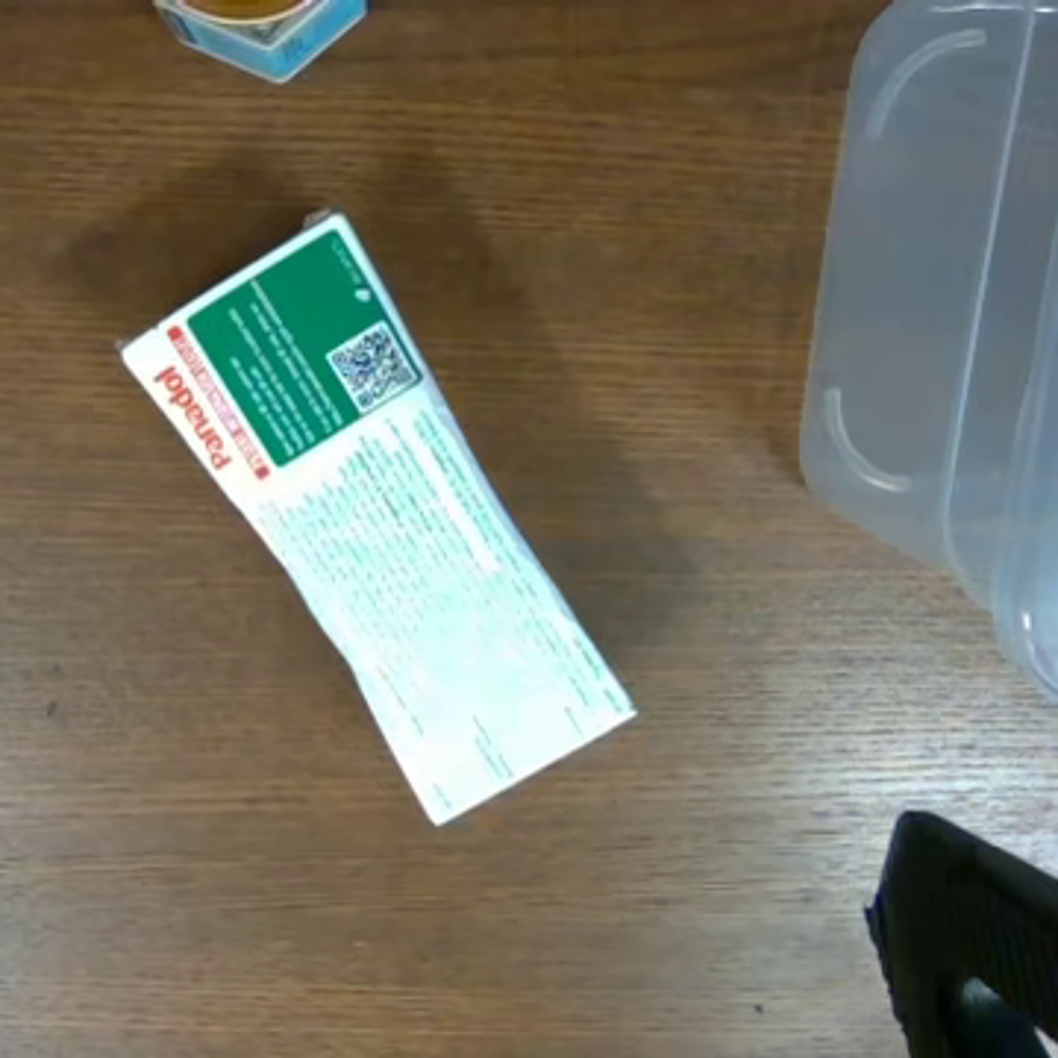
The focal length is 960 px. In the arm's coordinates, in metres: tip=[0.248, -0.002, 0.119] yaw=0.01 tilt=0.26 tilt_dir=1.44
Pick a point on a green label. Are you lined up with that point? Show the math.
Green label: at (301, 342)
Where the gripper would land: (402, 598)
Gap right in the picture ≈ -0.019 m
Gap up in the picture ≈ 0.051 m
Picture right, in the arm's axes = (cos(yaw), sin(yaw)) = (cos(0.01), sin(0.01)) = (1.000, 0.010)
Picture up, in the arm's axes = (-sin(yaw), cos(yaw)) = (-0.010, 1.000)
Move = gap right × picture right + gap up × picture up = -0.019 × (1.000, 0.010) + 0.051 × (-0.010, 1.000) = (-0.020, 0.051) m
Target = tip + move = (0.248, -0.002) + (-0.020, 0.051) = (0.228, 0.049) m
Distance to move = √((-0.020)² + 0.051²) = 0.055 m
Lined up (within 0.02 m)? 0.055 ≥ 0.02, so no
